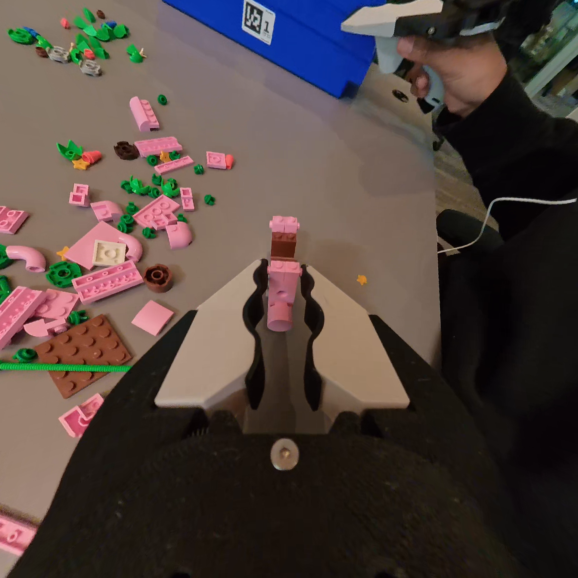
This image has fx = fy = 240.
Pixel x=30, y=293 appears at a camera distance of 131 millimeters.
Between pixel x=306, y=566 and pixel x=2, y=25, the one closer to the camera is pixel x=306, y=566.
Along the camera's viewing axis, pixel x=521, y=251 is 192 millimeters out.
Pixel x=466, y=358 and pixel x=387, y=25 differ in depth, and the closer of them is pixel x=466, y=358.
